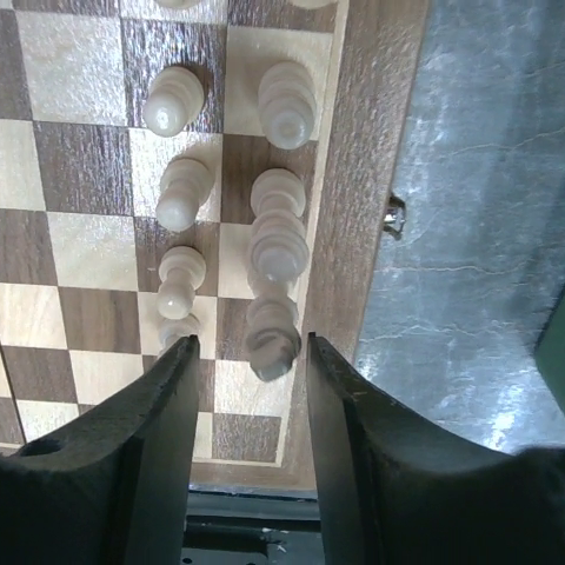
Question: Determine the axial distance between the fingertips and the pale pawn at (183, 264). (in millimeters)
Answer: 36 millimeters.

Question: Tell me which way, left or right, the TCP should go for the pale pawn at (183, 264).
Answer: Left.

